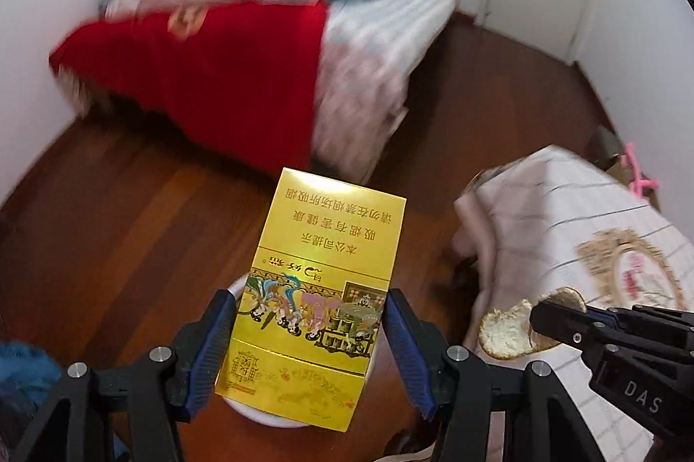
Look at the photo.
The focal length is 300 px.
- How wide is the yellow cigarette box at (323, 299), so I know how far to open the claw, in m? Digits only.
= 0.051
